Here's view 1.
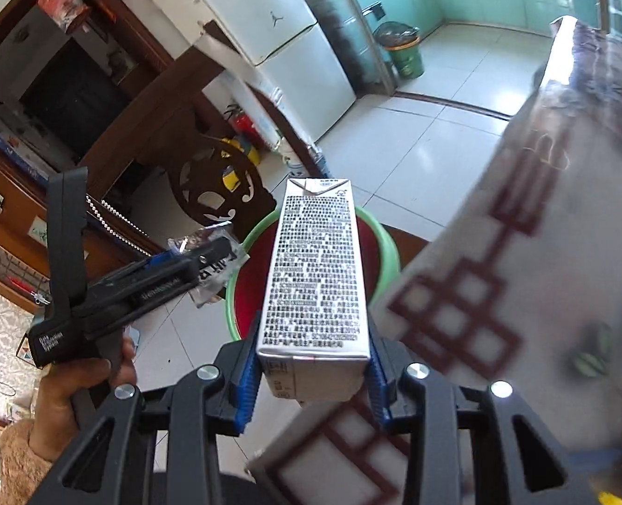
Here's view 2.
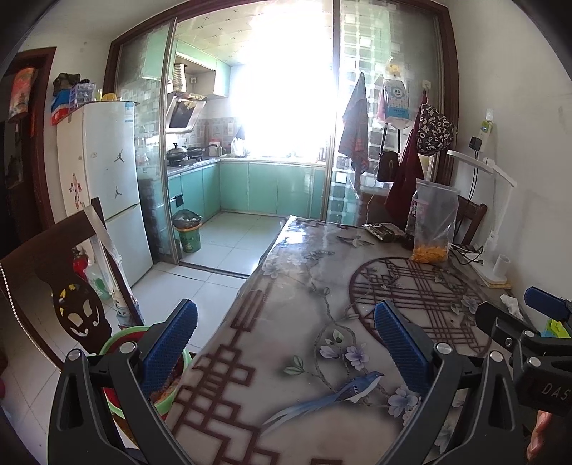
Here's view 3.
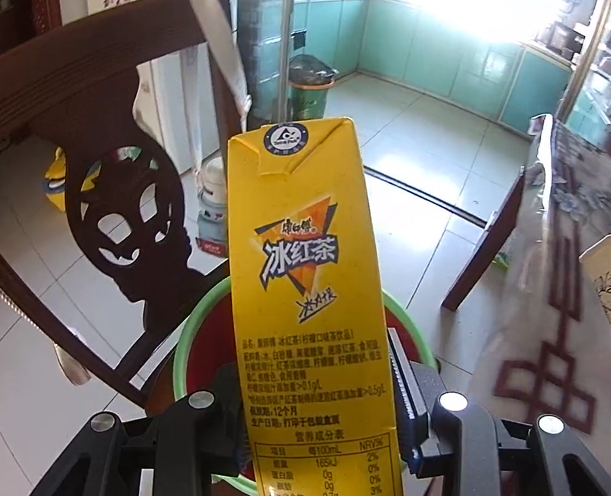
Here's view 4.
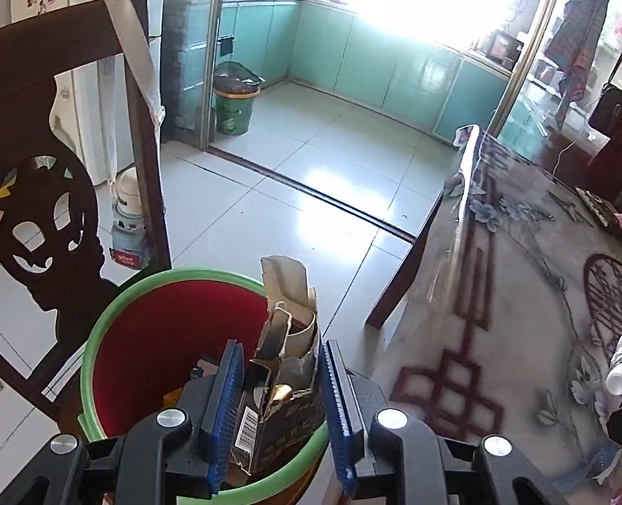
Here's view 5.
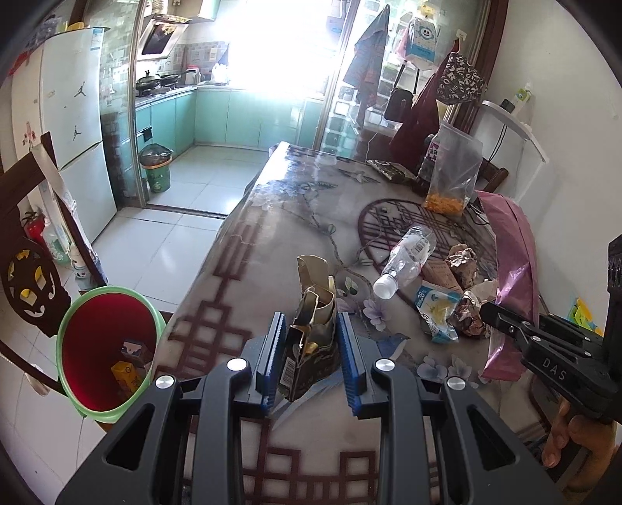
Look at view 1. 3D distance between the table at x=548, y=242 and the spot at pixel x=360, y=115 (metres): 1.643
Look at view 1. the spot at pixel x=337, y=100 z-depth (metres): 1.573
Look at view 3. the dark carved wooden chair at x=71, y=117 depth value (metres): 0.272
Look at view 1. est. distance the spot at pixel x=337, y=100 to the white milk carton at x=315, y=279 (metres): 1.746
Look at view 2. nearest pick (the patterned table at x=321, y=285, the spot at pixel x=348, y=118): patterned table at x=321, y=285
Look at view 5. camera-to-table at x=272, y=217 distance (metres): 0.431
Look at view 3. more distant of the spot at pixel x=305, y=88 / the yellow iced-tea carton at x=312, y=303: spot at pixel x=305, y=88
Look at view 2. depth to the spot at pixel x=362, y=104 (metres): 0.989
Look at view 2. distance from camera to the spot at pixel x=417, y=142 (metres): 0.931
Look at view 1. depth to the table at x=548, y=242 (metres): 0.161
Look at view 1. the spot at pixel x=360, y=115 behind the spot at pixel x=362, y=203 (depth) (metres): 0.331
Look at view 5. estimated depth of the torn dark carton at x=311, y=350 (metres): 0.112
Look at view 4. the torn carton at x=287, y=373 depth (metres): 0.115
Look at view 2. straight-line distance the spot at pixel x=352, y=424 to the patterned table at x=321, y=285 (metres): 0.329
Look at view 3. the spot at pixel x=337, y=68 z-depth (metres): 2.356
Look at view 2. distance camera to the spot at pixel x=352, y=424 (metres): 0.218
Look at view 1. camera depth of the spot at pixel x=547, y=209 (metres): 0.171
